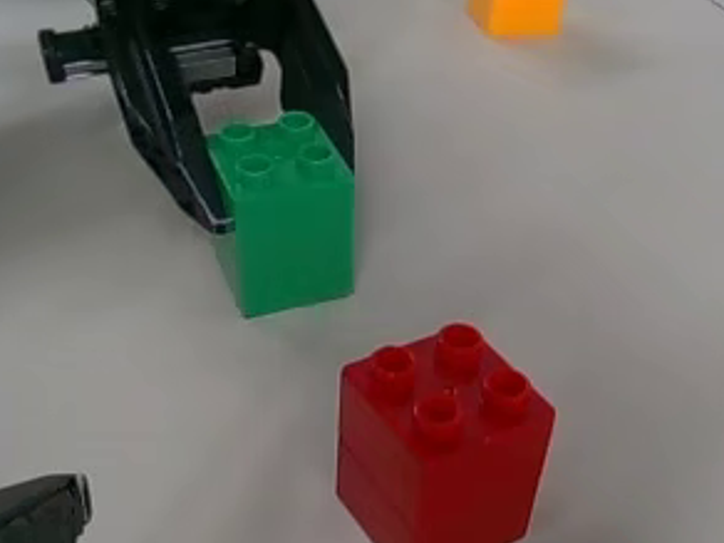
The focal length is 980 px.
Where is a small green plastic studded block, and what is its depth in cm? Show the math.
Location: (286, 254)
Edges: (278, 120), (292, 306)
Size in the image = sqrt((292 - 278)^2 + (306 - 120)^2) = 187 px
True size: about 4.8 cm
Depth = focal length * true size / size in the image = 980 * 4.8 / 187 = 25.2 cm
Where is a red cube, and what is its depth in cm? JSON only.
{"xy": [447, 427], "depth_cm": 17.8}
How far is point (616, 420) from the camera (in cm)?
24.6
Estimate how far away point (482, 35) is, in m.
0.407
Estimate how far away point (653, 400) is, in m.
0.251
